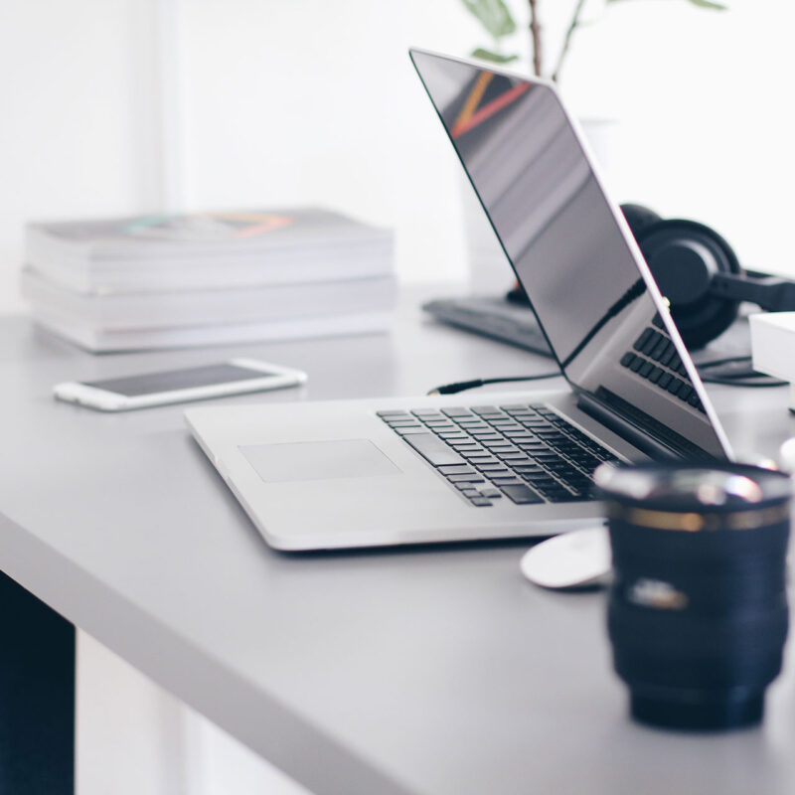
the silver laptop at (488, 431) how wide
(1) 11 inches
(2) 43 inches
(3) 6 inches
(4) 22 inches
-> 1
From the camera's point of view, which is nearer: the black cable at (487, 381) or the black camera lens at (697, 589)?
(1) the black cable
(2) the black camera lens
-> 2
6 inches wide hole, the black camera lens at (697, 589) pass or not
(1) No
(2) Yes
-> 2
Which is more close to camera, the laptop keyboard at (503, 452) or the white book at (204, 303)?
(1) the white book
(2) the laptop keyboard
-> 2
How far away from the viewer does the silver laptop at (488, 431) sit?
(1) 45 inches
(2) 69 inches
(3) 29 inches
-> 1
How big is the white book at (204, 303) along its longest side?
(1) 12 inches
(2) 29 inches
(3) 46 inches
(4) 18 inches
-> 1
